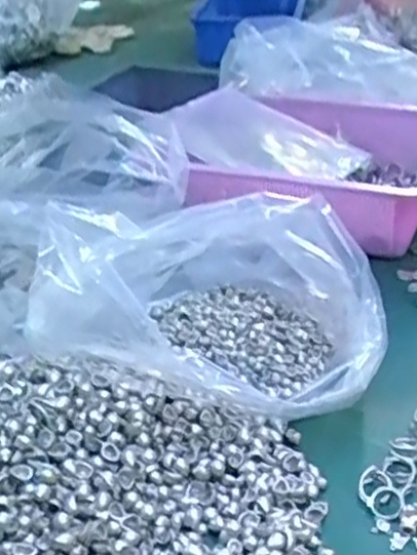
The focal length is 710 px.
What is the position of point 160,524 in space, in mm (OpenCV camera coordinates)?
(-28, 142, 394)

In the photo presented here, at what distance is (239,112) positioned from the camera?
0.825 m

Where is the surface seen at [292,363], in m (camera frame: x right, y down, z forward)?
(0.060, 0.062, 0.497)

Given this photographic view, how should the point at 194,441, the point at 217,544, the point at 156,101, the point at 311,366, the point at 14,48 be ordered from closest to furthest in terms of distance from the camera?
the point at 217,544 → the point at 194,441 → the point at 311,366 → the point at 156,101 → the point at 14,48

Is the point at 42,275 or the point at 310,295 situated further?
the point at 310,295

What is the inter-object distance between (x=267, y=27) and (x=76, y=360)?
50.6 centimetres

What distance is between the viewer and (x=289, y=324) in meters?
0.530

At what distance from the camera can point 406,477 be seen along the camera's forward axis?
414 millimetres

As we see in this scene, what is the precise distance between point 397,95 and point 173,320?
1.337 feet

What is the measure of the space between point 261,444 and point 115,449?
0.092 m

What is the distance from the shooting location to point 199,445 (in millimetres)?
434

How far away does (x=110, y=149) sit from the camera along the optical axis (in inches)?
26.12

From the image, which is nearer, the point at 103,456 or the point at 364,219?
the point at 103,456

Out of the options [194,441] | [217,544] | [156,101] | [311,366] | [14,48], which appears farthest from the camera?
[14,48]

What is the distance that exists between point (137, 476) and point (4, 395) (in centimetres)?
9.2

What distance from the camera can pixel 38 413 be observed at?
1.357 ft

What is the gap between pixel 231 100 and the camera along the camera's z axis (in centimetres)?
82.7

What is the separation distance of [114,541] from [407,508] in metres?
0.170

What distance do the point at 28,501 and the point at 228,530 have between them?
11.1cm

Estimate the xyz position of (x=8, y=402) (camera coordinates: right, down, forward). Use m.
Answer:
(-0.117, 0.074, 0.419)

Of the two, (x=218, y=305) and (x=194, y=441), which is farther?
(x=218, y=305)

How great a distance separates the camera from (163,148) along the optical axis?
65.1 cm

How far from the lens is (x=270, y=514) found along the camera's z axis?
1.294 ft
